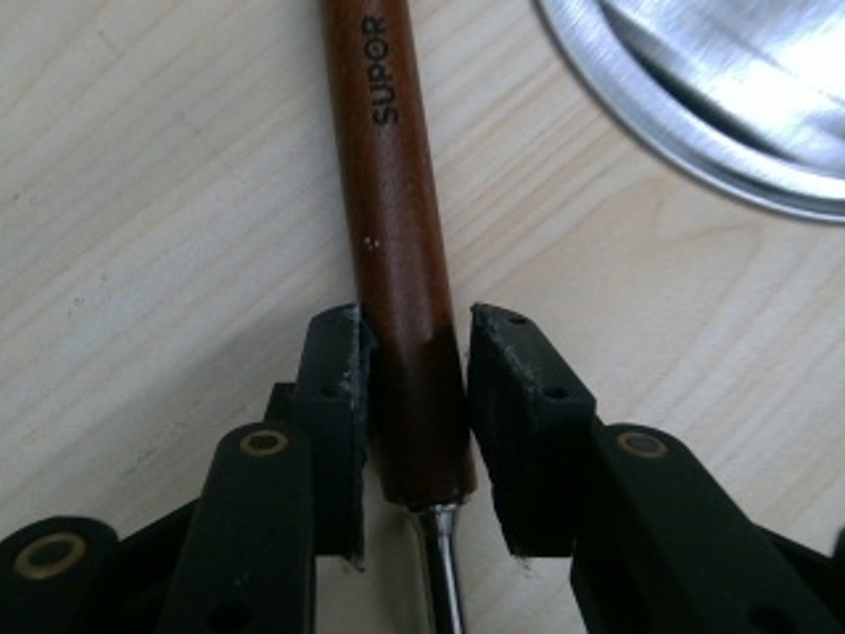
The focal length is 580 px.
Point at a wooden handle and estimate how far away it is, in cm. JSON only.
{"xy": [397, 225], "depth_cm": 9.3}
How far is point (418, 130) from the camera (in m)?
0.102
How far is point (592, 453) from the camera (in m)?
0.070
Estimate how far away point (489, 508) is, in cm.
11.5
